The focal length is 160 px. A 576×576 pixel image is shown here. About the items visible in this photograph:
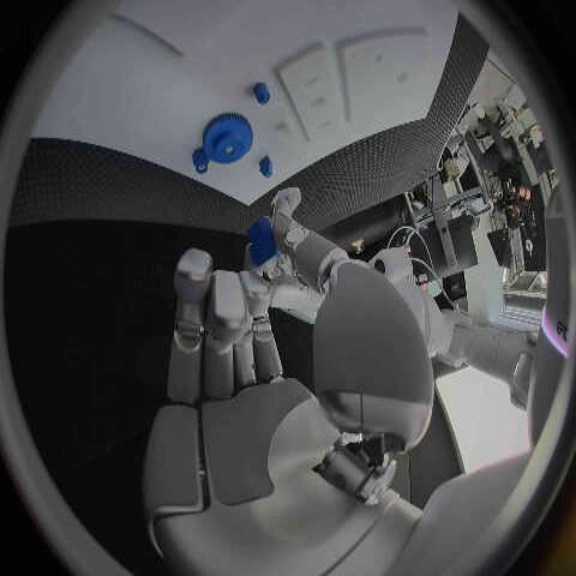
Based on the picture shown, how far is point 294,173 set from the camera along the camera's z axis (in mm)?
275

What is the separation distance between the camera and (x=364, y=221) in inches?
48.89

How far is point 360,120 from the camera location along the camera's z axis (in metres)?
0.18

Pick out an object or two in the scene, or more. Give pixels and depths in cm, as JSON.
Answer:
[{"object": "blue gear", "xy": [225, 135], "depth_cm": 14.0}]

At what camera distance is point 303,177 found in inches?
11.81

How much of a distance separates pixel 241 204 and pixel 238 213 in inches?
1.25

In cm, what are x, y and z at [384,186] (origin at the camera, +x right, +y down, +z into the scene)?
(32.3, -26.0, 42.2)

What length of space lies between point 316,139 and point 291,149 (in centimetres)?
4.1

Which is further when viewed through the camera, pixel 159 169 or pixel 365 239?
pixel 365 239

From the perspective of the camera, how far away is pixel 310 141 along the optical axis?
0.21m

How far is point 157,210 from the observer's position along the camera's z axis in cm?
22.0

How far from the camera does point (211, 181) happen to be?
0.22 meters

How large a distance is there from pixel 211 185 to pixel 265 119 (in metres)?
0.12

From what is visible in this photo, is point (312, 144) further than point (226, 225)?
No

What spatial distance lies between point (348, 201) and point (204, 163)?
451 millimetres

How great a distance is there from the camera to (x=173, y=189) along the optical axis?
198 millimetres

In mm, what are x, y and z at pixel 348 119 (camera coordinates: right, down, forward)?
(93, -192, 172)
